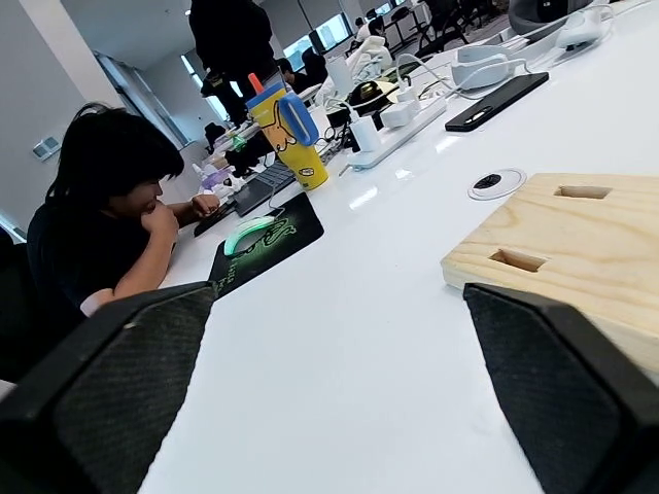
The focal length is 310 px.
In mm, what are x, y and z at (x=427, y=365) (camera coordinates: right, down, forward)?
(67, 69, 227)

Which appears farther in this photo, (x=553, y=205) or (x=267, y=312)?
(x=267, y=312)

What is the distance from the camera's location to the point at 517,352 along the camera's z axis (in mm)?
70

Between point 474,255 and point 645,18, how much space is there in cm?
61.6

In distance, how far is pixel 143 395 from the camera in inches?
2.51

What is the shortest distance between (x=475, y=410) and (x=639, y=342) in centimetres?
9.0

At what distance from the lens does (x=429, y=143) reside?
55.7 centimetres

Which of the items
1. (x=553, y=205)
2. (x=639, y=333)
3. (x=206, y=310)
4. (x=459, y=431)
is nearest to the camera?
(x=206, y=310)

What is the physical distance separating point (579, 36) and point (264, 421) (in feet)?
2.42

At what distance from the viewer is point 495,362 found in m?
0.08

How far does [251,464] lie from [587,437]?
0.799ft

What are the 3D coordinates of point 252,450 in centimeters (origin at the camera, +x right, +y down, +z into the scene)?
(-6.5, 14.1, 24.5)

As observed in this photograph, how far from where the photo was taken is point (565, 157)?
12.91 inches

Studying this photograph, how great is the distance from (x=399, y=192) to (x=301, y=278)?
197 mm

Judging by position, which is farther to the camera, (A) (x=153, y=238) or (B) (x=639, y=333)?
(A) (x=153, y=238)

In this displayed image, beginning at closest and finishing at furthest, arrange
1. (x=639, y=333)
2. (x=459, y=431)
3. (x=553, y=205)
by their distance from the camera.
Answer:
(x=639, y=333) → (x=459, y=431) → (x=553, y=205)

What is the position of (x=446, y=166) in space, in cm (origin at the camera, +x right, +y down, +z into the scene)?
(16.2, -15.3, 45.8)

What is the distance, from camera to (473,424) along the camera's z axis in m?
0.18

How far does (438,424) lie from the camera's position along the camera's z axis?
0.19m

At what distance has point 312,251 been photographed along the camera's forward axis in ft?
1.53

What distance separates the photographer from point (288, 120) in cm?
61.6

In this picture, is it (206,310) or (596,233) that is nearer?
(206,310)

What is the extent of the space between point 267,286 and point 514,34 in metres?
0.80
